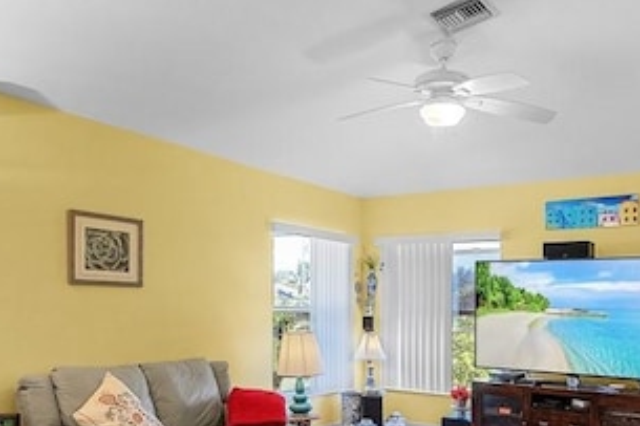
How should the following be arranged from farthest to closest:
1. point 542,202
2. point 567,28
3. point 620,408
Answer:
point 542,202
point 620,408
point 567,28

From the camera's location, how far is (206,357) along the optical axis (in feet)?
15.8

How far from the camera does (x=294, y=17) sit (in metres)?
3.28

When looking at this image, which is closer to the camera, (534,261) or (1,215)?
(1,215)

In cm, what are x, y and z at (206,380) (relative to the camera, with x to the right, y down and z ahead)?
(-81, 122, 431)

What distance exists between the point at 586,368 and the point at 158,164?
3725mm

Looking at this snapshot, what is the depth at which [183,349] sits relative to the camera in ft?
15.3

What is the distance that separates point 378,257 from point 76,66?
12.0 feet

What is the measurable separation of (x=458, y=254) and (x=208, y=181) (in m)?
2.58

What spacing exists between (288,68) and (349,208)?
9.28 feet

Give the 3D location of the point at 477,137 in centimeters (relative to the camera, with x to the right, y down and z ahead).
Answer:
(128, -58, 503)

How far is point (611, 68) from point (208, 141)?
2830 millimetres

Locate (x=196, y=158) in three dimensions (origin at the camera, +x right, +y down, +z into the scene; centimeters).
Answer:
(-96, -40, 496)

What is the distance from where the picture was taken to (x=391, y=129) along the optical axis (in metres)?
5.04

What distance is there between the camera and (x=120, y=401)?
3.62 meters

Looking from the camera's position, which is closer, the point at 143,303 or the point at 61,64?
the point at 61,64

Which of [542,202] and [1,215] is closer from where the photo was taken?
[1,215]

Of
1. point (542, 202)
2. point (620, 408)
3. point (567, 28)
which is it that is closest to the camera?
point (567, 28)

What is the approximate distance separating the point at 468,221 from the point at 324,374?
81.2 inches

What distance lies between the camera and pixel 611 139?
15.4ft

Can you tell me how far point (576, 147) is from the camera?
4.92m

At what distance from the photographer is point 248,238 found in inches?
209

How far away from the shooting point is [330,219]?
6208 millimetres
